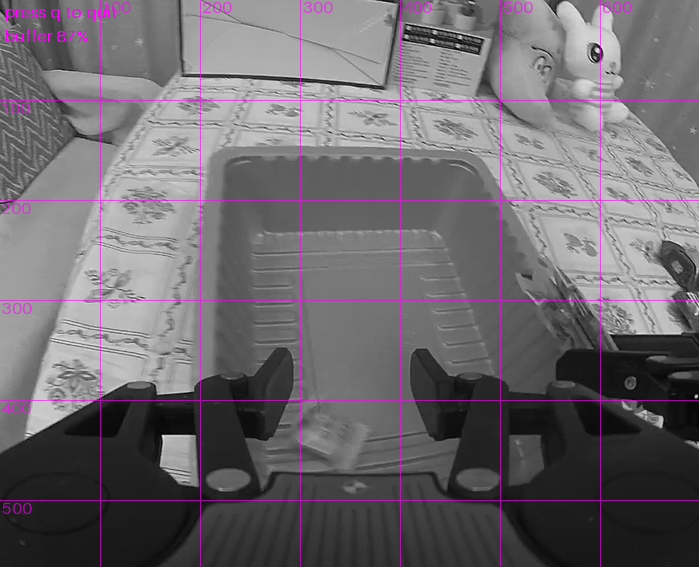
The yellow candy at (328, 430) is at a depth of 22.9 cm.
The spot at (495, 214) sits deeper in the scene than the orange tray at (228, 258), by 4.7 cm.
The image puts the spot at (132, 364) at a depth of 25.0 cm.
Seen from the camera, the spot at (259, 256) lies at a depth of 32.0 cm.
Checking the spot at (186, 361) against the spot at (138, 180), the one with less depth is the spot at (186, 361).
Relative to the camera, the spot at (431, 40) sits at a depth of 48.6 cm.
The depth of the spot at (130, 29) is 84.8 cm.
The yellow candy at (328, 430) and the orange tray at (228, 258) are 11.7 cm apart.
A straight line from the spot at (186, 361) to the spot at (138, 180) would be 19.5 cm long.
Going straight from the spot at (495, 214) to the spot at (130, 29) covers 105.3 cm.
